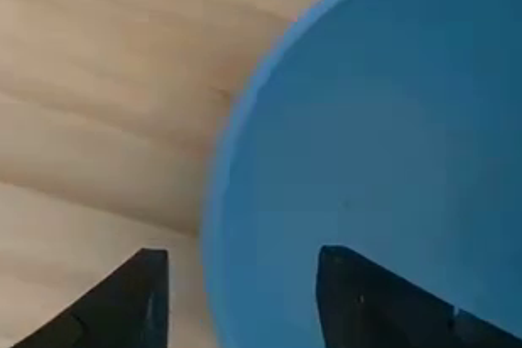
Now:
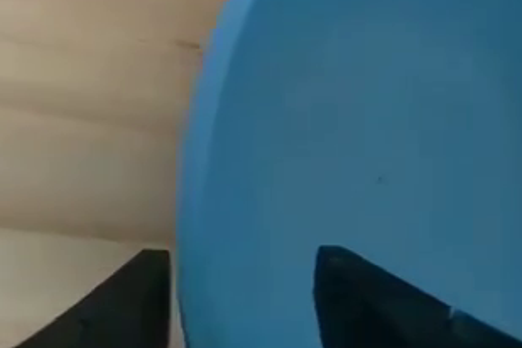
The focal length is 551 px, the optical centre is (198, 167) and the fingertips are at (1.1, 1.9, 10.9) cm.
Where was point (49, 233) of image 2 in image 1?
[101, 210]
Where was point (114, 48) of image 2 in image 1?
[167, 86]
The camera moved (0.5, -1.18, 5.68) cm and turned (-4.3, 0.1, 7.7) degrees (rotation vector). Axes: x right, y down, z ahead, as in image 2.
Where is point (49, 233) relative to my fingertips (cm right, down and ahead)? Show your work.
Match in image 1: (101, 210)
Lens distortion: small
Corrected for the turn = (101, 210) rotated by (4.3, -0.1, -7.7) degrees = (104, 181)
Shift in x = 104 - 49 = 55 px
Pixels from centre = 104 - 198 = -94 px
Depth = (focal length · move right - pixels from centre · move ahead) / shift = (551 · 0.5 - (-94) · 5.68) / 55 = (275.5 - (-533.92)) / 55 = 809.42 / 55 = 14.7 cm
Right of the camera = (x - centre x) · depth / focal length = (49 - 198) · 14.7 / 551 = -4.0 cm
Down from the camera = (y - centre y) · depth / focal length = (233 - 167) · 14.7 / 551 = 1.8 cm
Offset = (right, down, depth) - fingertips = (-4.0, 1.8, 14.7) - (1.1, 1.9, 10.9) = (-5.1, -0.1, 3.8) cm
Between the fingers? no
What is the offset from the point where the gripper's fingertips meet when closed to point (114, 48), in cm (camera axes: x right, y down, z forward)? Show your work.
Match in image 1: (167, 86)
Lens distortion: small
Corrected for the turn = (167, 86) rotated by (4.3, -0.1, -7.7) degrees = (152, 48)
Shift in x = 152 - 114 = 38 px
Pixels from centre = 152 - 198 = -46 px
Depth = (focal length · move right - pixels from centre · move ahead) / shift = (551 · 0.5 - (-46) · 5.68) / 38 = (275.5 - (-261.28)) / 38 = 536.78 / 38 = 14.1 cm
Right of the camera = (x - centre x) · depth / focal length = (114 - 198) · 14.1 / 551 = -2.1 cm
Down from the camera = (y - centre y) · depth / focal length = (48 - 167) · 14.1 / 551 = -3.0 cm
Offset = (right, down, depth) - fingertips = (-2.1, -3.0, 14.1) - (1.1, 1.9, 10.9) = (-3.2, -4.9, 3.2) cm
Between the fingers? no
